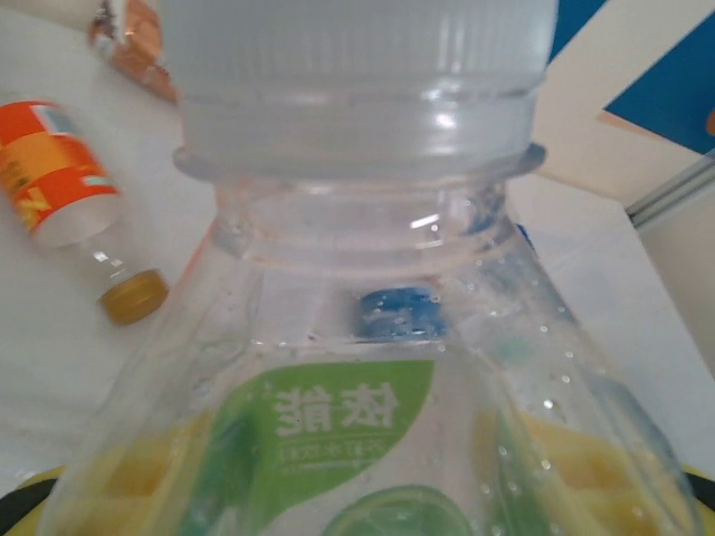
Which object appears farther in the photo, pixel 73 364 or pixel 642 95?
pixel 642 95

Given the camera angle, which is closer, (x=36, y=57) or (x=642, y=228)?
(x=36, y=57)

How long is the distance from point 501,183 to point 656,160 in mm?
300

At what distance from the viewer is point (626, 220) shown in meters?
0.735

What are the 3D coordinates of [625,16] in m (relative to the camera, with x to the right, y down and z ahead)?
(0.287, -0.271, 0.468)

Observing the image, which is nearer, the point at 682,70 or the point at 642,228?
the point at 682,70

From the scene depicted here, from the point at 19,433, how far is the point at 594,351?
0.542 m

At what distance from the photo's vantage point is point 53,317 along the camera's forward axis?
0.914ft

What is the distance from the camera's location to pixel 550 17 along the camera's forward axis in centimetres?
46.1

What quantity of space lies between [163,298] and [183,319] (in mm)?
34

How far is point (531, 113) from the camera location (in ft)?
1.872

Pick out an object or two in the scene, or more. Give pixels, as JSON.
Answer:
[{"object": "clear plastic bottle", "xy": [358, 369]}]

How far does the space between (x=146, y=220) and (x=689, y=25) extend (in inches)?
23.69

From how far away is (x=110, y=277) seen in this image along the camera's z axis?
0.308 meters

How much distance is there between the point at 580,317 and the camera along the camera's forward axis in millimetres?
537

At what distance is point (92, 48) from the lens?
392mm

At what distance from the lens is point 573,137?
24.30 inches

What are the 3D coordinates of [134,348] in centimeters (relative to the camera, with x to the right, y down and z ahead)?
(-14.9, 5.4, 29.1)
